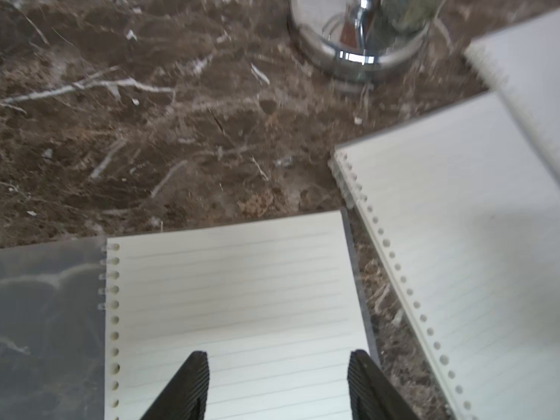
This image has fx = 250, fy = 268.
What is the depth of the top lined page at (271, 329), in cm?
18.1
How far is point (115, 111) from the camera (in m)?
0.23
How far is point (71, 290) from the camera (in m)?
0.18
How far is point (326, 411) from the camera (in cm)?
17.2
